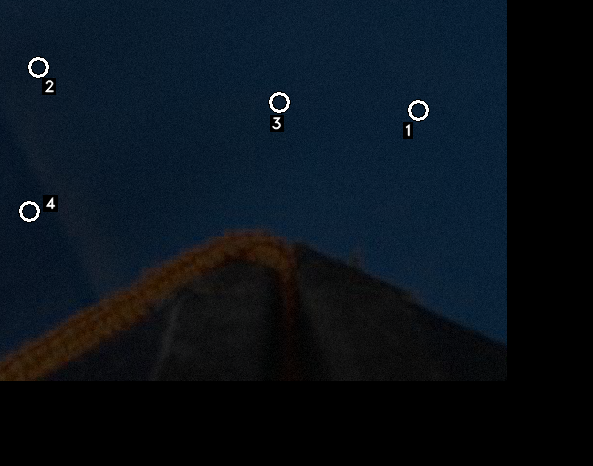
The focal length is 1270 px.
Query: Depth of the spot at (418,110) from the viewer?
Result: 33.7 cm
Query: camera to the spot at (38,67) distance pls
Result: 32.3 cm
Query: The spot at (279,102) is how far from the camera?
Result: 33.1 cm
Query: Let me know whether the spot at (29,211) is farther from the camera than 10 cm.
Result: Yes
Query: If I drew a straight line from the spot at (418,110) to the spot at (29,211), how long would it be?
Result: 10.5 cm
